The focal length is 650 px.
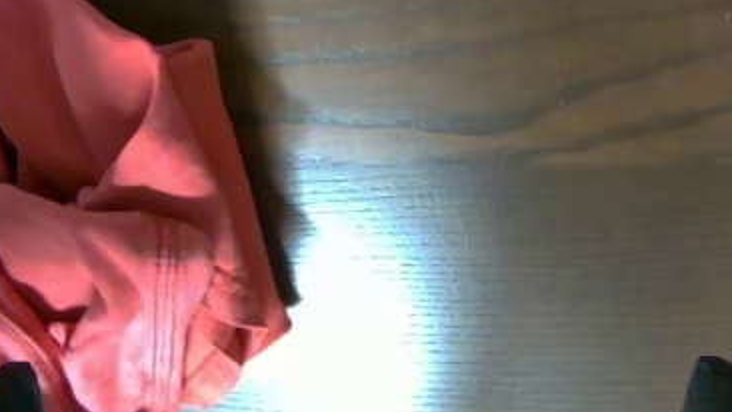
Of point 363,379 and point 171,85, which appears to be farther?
point 363,379

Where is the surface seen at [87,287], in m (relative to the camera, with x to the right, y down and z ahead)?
(-0.104, 0.030, 0.242)

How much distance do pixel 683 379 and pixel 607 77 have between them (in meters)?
0.15

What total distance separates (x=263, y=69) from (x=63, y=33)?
0.265ft

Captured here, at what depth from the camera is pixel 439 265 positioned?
0.31 m

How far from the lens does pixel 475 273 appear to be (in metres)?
0.30

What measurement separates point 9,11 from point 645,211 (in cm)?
27.2

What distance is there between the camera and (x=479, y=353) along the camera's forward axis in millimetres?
321

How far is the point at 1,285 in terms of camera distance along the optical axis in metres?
0.25

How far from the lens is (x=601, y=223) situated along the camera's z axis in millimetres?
289

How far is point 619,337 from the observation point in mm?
309

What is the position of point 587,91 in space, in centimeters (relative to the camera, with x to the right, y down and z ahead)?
(9.2, -4.8, 26.8)

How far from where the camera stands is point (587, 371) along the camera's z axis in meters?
0.32

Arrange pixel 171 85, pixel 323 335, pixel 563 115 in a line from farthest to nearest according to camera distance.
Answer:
pixel 323 335, pixel 563 115, pixel 171 85

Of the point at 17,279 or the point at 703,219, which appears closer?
the point at 17,279

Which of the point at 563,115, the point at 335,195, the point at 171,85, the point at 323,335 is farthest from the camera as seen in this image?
the point at 323,335

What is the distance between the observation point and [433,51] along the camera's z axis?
0.884ft

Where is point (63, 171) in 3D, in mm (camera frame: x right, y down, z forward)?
(-120, -14, 256)

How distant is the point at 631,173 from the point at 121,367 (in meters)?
0.22

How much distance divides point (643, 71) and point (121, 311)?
0.737 ft

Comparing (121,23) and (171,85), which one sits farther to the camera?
(121,23)

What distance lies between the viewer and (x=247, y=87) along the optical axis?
0.28 meters

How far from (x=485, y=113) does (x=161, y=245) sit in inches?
5.60
